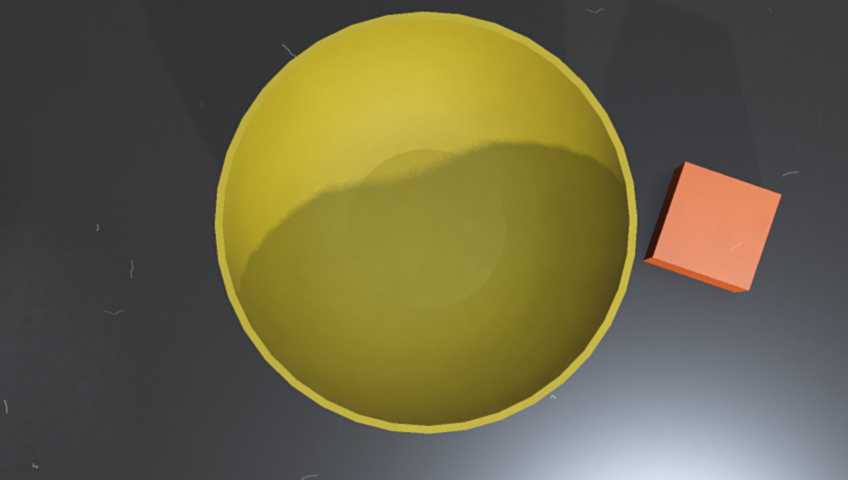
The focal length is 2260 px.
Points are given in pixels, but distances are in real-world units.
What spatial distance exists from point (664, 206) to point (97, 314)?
245mm

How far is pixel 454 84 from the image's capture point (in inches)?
37.29

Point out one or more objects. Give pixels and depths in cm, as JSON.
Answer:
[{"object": "bowl", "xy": [426, 222], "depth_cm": 96.0}]

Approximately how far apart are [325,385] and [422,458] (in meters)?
0.068

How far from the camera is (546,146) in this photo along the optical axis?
0.946m

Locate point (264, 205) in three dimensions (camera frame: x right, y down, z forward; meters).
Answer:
(-0.066, -0.014, 0.937)

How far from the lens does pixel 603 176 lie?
0.924m

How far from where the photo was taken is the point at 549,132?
94.2 centimetres

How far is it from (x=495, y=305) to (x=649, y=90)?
0.372ft

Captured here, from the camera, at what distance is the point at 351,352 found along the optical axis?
942 millimetres

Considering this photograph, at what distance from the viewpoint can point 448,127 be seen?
0.960m

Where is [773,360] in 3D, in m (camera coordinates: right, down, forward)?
(0.149, 0.051, 0.961)

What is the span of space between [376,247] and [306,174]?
4.3cm

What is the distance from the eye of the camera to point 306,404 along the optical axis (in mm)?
961

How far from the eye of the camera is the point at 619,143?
0.904m
